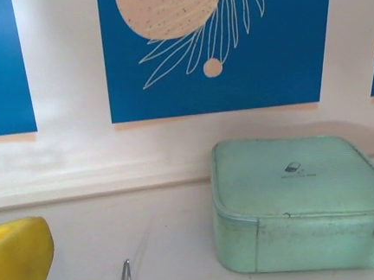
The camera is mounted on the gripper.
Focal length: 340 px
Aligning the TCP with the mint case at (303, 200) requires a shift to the right.
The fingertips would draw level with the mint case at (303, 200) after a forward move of 28.2 centimeters.
